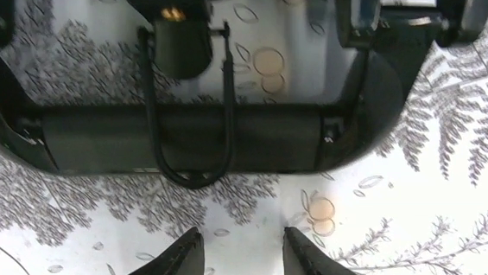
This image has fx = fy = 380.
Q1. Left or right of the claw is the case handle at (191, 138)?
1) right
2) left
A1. 2

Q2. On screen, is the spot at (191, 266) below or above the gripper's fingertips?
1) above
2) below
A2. 2

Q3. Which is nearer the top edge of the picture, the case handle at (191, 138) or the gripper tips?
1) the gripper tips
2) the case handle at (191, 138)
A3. 2

